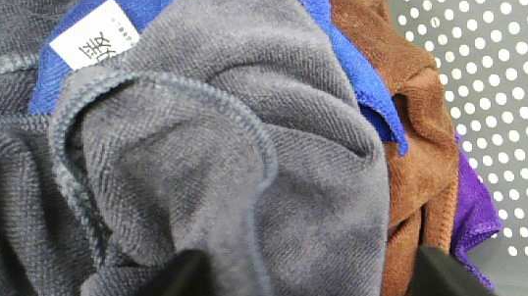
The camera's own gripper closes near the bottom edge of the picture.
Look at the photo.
Operator: Distance and direction, both horizontal and vertical, from the gripper's aim to the grey perforated basket at (492, 6) (cm)?
Robot: Right 9.1 cm and up 5.6 cm
Operator: How far in front of the end effector tip, along its axis, is the brown cloth at (424, 176) (cm)?
Robot: 9.4 cm
Operator: gripper has to go left to reach the brown cloth at (424, 176)?
Robot: No
